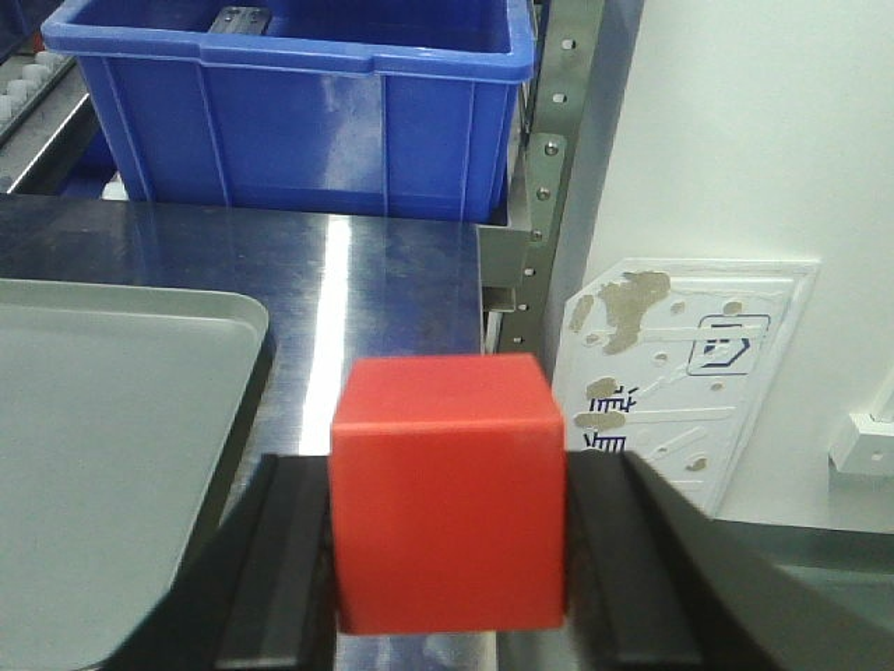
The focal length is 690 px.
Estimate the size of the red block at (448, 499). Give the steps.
True size ≈ 4.5 cm
Endpoints: (444, 356), (452, 631)
Size in the image = sqrt((452 - 444)^2 + (631 - 356)^2) = 275 px
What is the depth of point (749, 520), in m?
1.18
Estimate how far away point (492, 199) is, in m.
0.60
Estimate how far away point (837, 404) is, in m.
1.01
